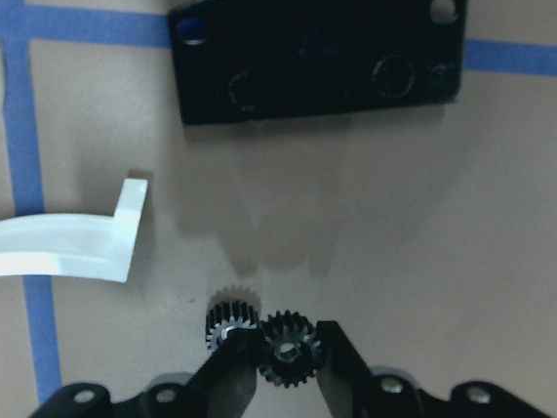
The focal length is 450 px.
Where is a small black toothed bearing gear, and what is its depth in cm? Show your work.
Position in the image: (291, 359)
Edges: (263, 348), (322, 349)
Apparent span = √((322 − 263)² + (349 − 348)²) = 59 px
True span ≈ 1.8 cm
Depth = focal length × true span ÷ apparent span = 450 × 1.8 ÷ 59 = 13.7 cm
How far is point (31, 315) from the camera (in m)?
0.170
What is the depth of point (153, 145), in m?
0.151
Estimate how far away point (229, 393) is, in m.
0.118
